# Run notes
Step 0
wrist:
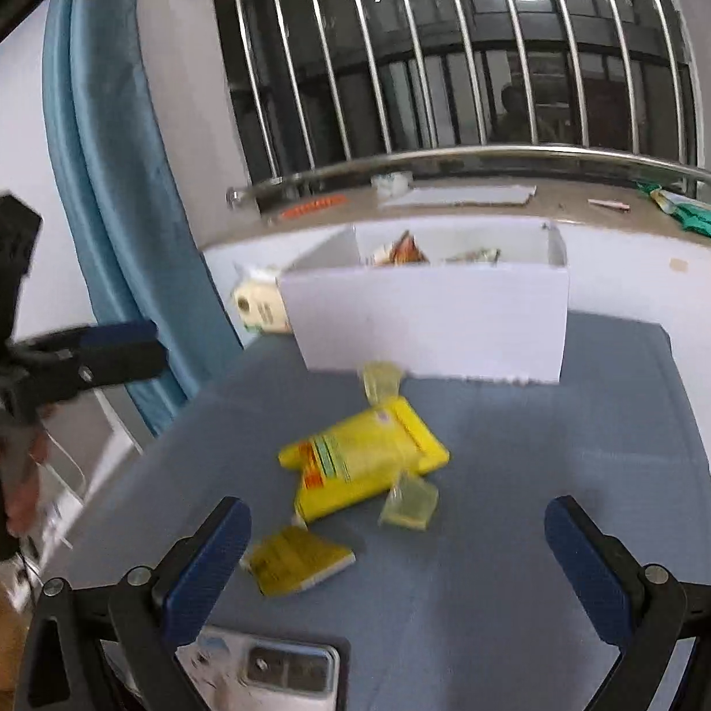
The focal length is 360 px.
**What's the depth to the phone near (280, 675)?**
15.3 centimeters.

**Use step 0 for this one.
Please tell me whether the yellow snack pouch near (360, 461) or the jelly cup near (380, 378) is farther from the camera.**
The jelly cup.

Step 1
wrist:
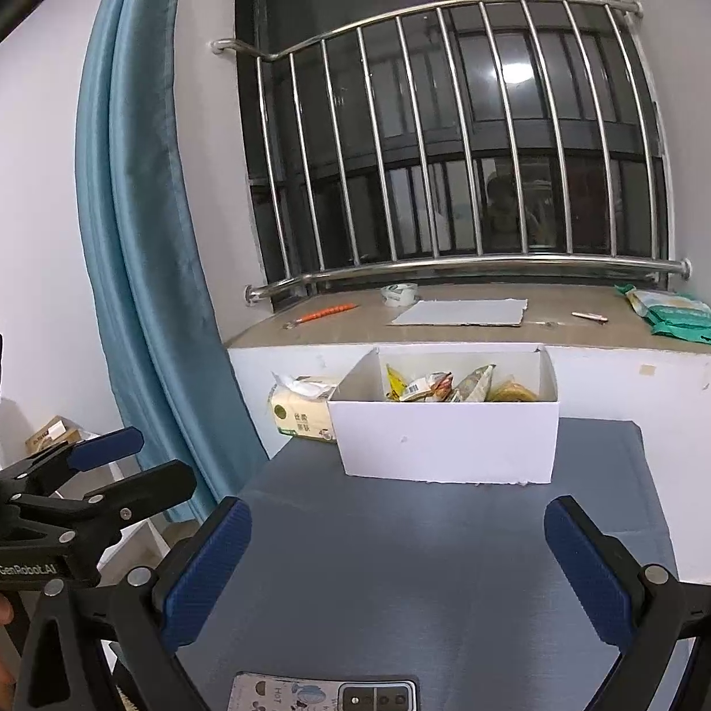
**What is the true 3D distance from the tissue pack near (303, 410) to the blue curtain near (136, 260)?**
46.8 centimeters.

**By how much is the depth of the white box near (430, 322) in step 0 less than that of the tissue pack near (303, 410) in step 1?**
24.1 centimeters.

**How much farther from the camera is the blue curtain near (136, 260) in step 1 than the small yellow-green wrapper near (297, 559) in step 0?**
32.7 centimeters.

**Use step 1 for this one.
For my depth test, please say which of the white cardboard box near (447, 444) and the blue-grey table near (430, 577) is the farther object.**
The white cardboard box.

